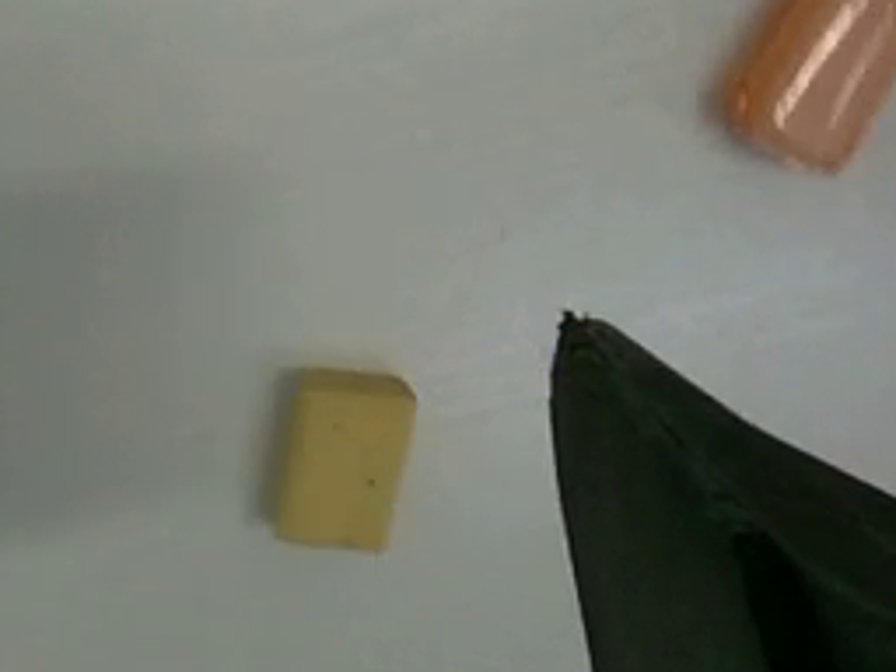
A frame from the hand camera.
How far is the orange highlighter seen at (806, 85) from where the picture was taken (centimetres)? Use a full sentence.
In camera coordinates, the orange highlighter seen at (806, 85) has a depth of 26 centimetres.

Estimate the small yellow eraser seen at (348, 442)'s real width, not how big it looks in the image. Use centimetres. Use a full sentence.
The width across the small yellow eraser seen at (348, 442) works out to 2 centimetres.

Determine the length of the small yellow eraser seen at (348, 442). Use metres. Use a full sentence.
Based on the photo, the length of the small yellow eraser seen at (348, 442) is estimated at 0.03 metres.

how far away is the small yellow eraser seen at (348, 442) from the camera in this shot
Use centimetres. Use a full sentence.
The small yellow eraser seen at (348, 442) lies at roughly 26 centimetres from the camera.

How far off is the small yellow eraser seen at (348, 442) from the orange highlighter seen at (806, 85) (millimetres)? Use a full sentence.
The segment joining the orange highlighter seen at (806, 85) and the small yellow eraser seen at (348, 442) has a length of 111 millimetres.

